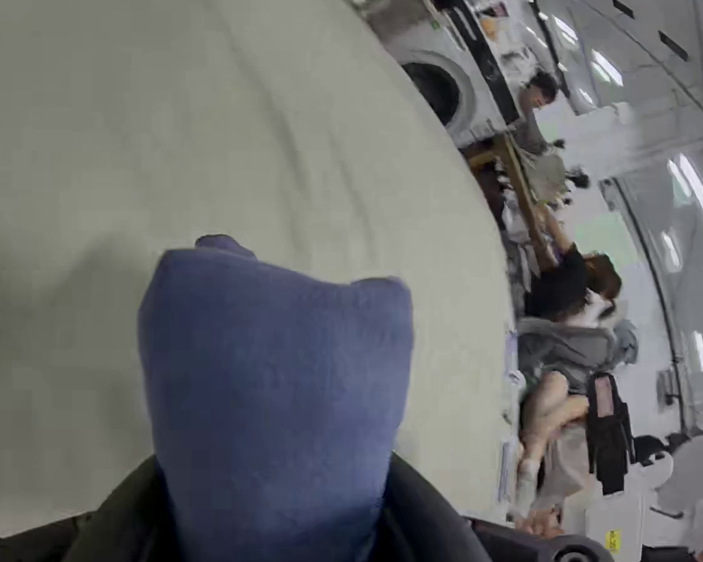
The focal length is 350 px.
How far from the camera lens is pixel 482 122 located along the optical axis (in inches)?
55.87

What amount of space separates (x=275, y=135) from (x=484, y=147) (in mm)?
1596

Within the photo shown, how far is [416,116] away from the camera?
820 millimetres

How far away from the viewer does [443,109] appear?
1.421 meters

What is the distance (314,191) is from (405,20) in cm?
115.6

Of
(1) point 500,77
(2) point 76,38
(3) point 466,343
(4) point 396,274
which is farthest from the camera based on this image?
(1) point 500,77

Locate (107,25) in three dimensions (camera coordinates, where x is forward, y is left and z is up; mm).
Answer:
(196, 193, 222)

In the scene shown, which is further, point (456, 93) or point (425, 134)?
point (456, 93)

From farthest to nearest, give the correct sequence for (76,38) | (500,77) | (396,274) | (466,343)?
(500,77) > (466,343) > (396,274) > (76,38)

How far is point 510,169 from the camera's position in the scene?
5.344 ft

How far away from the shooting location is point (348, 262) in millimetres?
401

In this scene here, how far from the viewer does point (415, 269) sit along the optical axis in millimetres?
546

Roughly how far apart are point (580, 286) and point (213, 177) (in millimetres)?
1994

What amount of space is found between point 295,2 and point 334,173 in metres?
0.357

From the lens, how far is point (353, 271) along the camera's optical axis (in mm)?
405

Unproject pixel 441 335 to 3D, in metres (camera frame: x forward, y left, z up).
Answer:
(0.582, -0.151, -0.089)

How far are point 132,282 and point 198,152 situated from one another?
12.9 centimetres

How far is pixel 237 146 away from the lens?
29.8 cm

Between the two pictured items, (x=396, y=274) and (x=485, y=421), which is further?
(x=485, y=421)

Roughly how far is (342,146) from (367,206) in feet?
0.283

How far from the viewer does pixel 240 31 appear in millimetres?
337

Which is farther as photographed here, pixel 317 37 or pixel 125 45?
pixel 317 37

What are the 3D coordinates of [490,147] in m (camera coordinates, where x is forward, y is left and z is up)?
(1.634, -0.718, 0.648)
